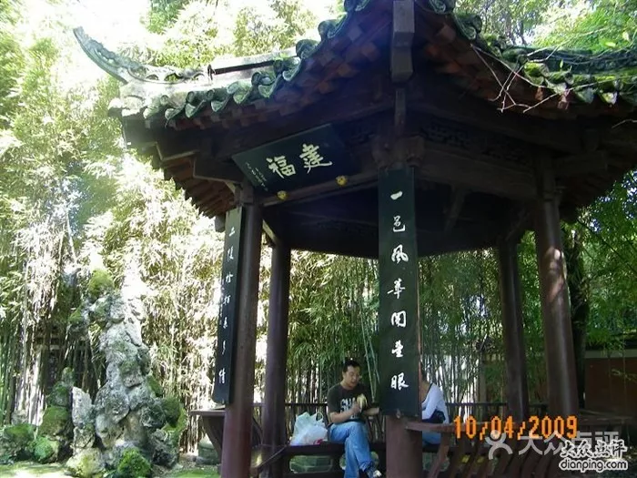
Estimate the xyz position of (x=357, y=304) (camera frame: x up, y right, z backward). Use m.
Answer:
(-0.94, 0.56, -7.43)

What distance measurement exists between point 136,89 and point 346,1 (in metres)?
1.74

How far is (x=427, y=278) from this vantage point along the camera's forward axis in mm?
7043

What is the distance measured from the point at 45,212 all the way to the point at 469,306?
7.78m

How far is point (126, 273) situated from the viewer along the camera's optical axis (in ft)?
30.1

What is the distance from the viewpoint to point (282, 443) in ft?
15.6

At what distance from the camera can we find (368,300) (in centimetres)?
749

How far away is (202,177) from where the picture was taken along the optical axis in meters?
3.80

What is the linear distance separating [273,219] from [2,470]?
731 centimetres

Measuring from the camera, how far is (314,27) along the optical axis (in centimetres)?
973

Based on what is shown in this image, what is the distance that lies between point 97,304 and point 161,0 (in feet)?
23.6

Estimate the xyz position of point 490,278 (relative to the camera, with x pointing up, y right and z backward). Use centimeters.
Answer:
(-53, 233, -697)

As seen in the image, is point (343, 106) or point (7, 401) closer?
point (343, 106)

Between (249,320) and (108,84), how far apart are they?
7542 millimetres

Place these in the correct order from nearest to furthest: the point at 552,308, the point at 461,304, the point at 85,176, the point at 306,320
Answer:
the point at 552,308 < the point at 461,304 < the point at 306,320 < the point at 85,176

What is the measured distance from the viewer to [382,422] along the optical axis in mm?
6191

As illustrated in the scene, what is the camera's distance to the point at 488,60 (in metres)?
2.69

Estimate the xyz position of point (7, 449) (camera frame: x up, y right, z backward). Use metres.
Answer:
(-3.83, -5.66, -9.39)

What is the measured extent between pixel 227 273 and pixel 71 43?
7985 mm

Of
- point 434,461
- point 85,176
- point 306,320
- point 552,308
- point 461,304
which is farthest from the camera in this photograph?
point 85,176

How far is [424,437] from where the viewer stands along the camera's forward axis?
161 inches

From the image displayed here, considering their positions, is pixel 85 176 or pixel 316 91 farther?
pixel 85 176

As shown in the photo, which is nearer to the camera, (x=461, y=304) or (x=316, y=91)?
(x=316, y=91)
